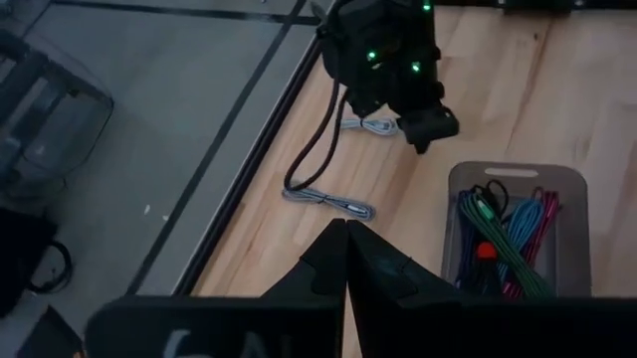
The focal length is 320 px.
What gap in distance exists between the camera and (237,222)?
1.916 ft

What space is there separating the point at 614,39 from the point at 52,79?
294.6 cm

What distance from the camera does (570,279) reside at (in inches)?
14.68

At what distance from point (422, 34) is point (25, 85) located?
2.664 meters

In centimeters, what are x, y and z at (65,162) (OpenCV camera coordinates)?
(-188.5, -14.3, 235.1)

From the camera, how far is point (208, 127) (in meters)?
1.949

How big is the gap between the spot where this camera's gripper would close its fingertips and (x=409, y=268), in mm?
39

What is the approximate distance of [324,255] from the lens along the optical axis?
7.7 cm

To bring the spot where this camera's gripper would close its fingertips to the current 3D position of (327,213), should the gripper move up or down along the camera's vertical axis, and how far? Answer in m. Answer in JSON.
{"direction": "down", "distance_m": 0.032}

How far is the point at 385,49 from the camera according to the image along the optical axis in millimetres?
319

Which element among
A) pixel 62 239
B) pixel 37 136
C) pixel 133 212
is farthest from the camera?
pixel 37 136

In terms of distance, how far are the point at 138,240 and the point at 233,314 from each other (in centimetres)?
206.8

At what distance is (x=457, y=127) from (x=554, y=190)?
0.159 m

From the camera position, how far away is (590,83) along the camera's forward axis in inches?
18.02

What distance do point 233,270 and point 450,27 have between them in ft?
1.906

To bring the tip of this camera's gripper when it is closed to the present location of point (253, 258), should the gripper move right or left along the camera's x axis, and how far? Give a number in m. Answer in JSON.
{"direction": "left", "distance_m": 0.124}

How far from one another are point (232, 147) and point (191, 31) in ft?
4.009

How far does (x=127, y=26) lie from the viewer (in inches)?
110.01

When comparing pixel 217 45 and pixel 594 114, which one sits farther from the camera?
pixel 217 45

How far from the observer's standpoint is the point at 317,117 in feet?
2.005

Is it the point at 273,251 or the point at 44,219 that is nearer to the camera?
the point at 273,251

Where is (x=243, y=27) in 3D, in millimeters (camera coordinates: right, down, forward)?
(-535, -1069, 2214)

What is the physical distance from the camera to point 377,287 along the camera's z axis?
70 mm

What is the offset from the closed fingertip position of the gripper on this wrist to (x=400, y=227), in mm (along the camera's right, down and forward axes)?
(108, 48, 366)

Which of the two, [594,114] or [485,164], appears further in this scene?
[594,114]

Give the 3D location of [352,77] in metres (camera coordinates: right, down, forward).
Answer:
(0.034, -0.110, 0.339)

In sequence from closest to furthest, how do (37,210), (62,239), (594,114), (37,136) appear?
(594,114) → (62,239) → (37,210) → (37,136)
